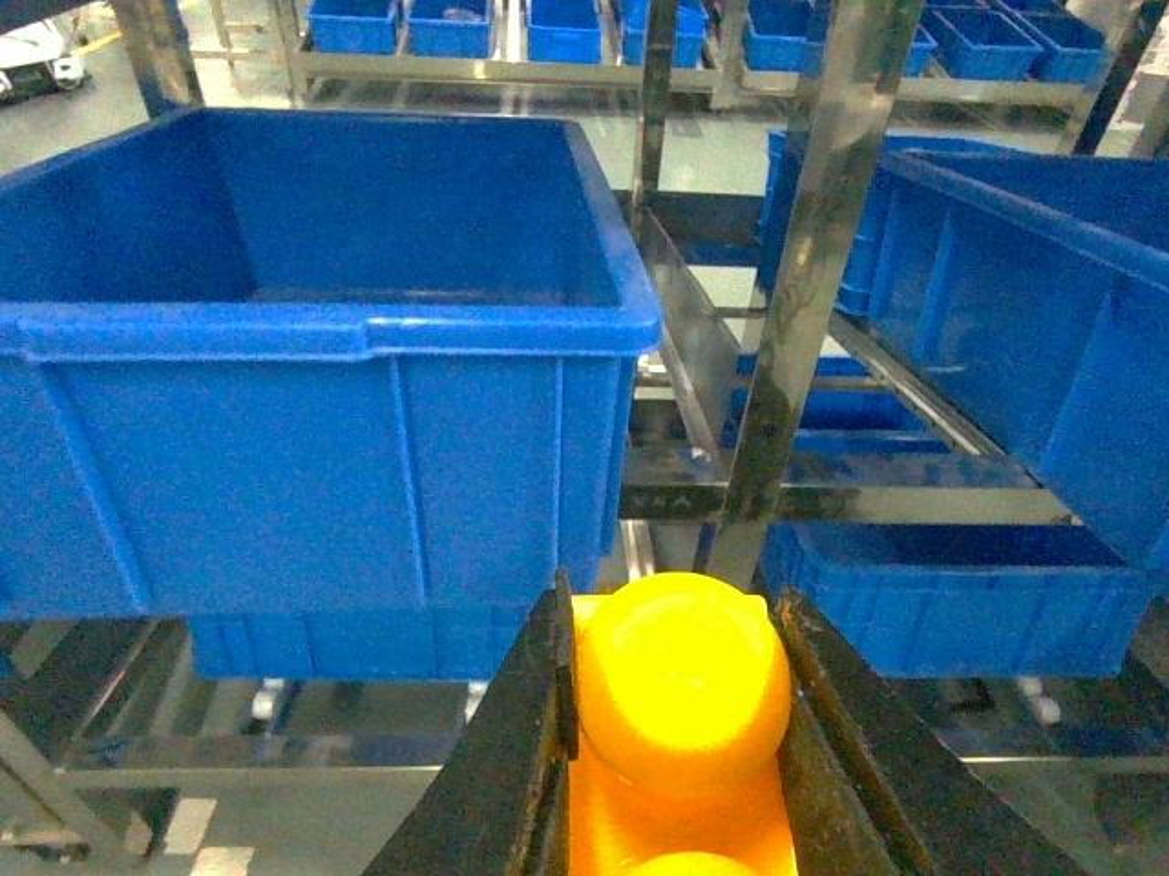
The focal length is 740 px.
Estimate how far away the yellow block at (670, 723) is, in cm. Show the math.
True size ≈ 2.5 cm
Edges: (578, 723), (788, 723)
Size in the image = 788 - 578 = 210 px
Depth = focal length · true size / size in the image = 740 · 2.5 / 210 = 8.8 cm
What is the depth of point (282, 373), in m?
0.29
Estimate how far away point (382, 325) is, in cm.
27.2
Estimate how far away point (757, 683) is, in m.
0.09
